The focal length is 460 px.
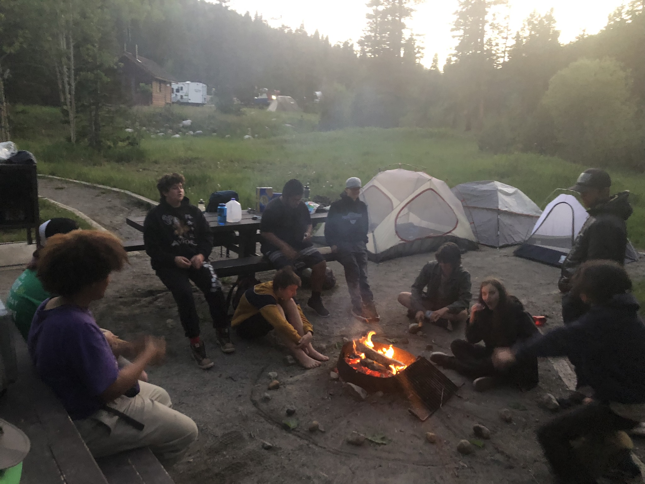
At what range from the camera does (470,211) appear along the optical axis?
9203 mm

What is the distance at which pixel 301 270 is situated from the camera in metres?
6.14

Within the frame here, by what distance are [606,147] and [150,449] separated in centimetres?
2442

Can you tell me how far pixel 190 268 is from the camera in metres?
4.43

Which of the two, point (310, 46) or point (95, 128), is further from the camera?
point (310, 46)

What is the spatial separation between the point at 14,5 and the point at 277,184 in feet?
33.8

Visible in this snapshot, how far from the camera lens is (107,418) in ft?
6.75

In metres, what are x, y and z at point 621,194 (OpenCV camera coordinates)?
(2.42, -0.39, 3.68)

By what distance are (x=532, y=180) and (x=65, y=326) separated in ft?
54.0

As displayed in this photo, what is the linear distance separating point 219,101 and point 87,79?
22.2 metres

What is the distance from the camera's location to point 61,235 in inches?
80.6

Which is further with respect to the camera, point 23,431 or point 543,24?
point 543,24

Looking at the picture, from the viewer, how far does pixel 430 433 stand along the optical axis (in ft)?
10.2

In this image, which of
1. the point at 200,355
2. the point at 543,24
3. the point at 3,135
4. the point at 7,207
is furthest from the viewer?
the point at 543,24

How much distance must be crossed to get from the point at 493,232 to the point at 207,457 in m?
7.39

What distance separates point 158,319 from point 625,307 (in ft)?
13.8

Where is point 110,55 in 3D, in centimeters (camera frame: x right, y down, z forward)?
(-753, -662, 1619)

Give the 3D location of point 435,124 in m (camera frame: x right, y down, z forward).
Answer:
(9.36, -9.75, 37.75)

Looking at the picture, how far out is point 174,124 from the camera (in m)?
26.2

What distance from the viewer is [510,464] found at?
2924 millimetres

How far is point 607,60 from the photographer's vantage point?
2258 centimetres

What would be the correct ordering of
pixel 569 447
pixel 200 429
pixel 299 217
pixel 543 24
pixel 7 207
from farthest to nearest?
pixel 543 24 > pixel 7 207 > pixel 299 217 > pixel 200 429 > pixel 569 447

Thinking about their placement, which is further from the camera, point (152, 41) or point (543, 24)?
point (152, 41)
